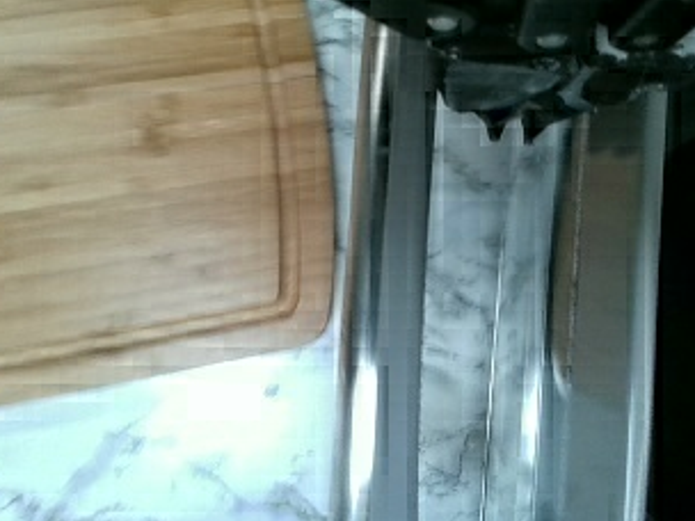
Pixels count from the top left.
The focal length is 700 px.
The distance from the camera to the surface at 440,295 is 34.7 centimeters.
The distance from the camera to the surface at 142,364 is 31.9 centimeters.
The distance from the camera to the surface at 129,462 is 33.4 centimeters.
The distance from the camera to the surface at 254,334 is 32.3 centimeters.
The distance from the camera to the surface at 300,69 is 33.6 centimeters.
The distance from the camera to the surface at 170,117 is 32.8 centimeters.
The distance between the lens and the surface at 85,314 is 31.9 centimeters.
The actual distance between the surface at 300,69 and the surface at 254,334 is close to 12.7 centimeters.
